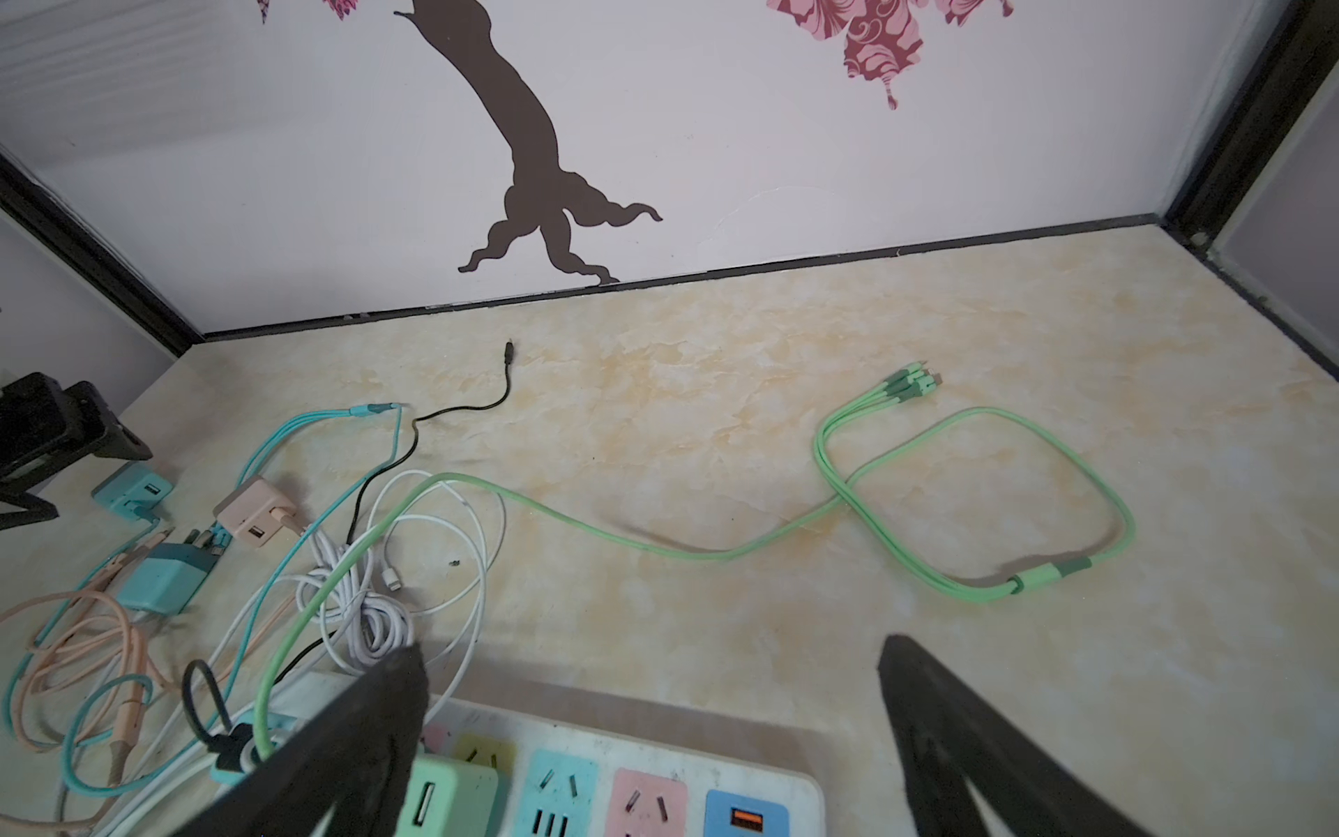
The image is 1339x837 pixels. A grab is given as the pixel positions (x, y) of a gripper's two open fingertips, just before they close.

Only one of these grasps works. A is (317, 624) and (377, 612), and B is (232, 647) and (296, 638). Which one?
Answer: A

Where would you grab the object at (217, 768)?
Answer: [[193, 764], [299, 674]]

